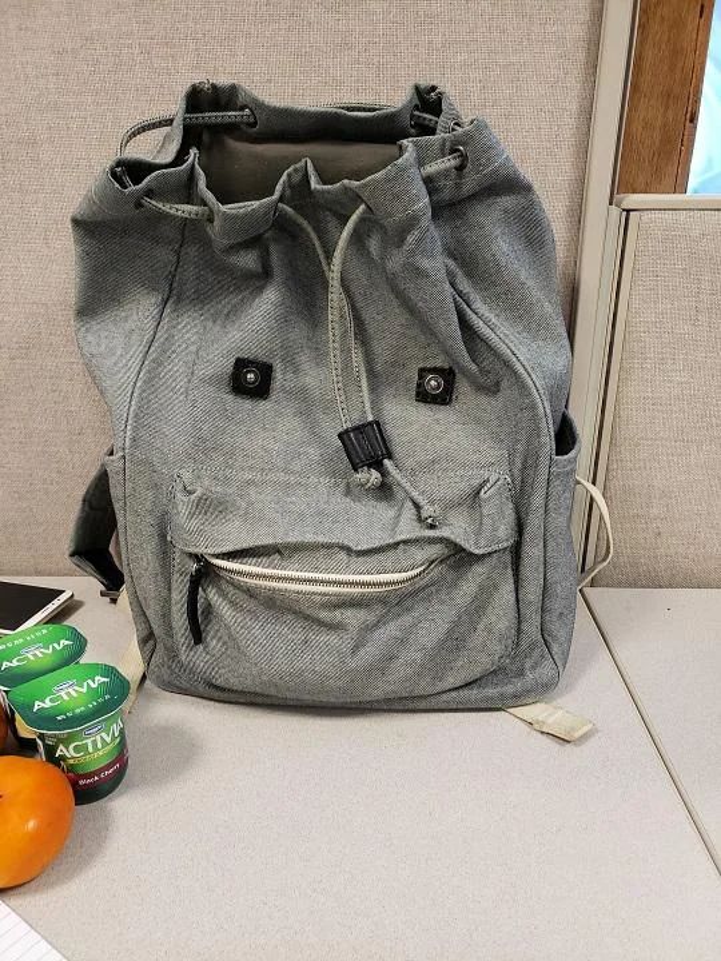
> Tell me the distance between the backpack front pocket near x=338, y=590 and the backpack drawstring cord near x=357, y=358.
149 millimeters
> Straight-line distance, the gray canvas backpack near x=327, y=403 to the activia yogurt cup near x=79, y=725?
252 millimeters
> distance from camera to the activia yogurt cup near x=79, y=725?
678 millimeters
